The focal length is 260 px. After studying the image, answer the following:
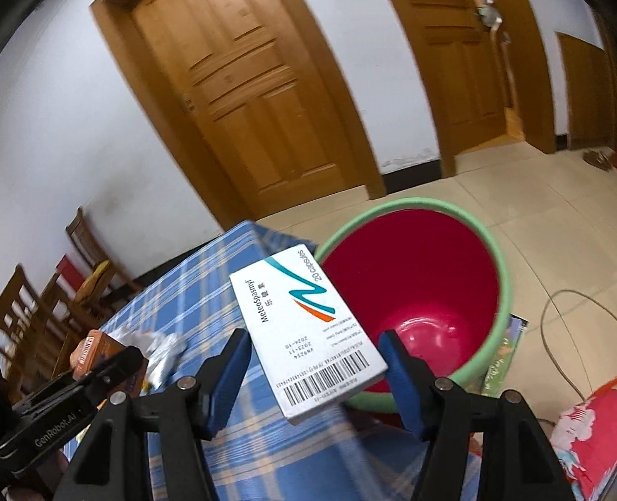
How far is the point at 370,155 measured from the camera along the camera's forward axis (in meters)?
1.203

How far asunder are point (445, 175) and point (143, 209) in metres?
1.867

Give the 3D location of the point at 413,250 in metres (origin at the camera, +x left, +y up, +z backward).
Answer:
(-0.148, 0.002, -0.338)

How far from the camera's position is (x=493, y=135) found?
1356mm

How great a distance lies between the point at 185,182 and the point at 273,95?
0.695 metres

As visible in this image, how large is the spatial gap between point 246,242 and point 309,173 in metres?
1.214

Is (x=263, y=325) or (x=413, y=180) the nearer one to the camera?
(x=263, y=325)

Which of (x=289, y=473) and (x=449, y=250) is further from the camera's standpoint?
(x=449, y=250)

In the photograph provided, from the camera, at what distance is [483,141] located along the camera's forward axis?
1.369 meters

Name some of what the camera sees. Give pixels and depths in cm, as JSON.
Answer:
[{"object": "capsule box", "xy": [309, 334], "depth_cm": 10.7}]

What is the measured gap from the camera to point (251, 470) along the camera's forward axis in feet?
0.441

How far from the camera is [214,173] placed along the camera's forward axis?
1420 mm

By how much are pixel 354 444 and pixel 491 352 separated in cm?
12.9

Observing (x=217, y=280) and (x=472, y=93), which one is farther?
(x=472, y=93)

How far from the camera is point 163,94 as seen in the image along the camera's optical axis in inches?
41.57

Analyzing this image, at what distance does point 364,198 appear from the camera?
1410mm

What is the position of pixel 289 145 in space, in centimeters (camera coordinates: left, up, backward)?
(11.1, 62.4, -140.8)

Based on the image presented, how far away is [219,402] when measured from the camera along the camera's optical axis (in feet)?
0.235
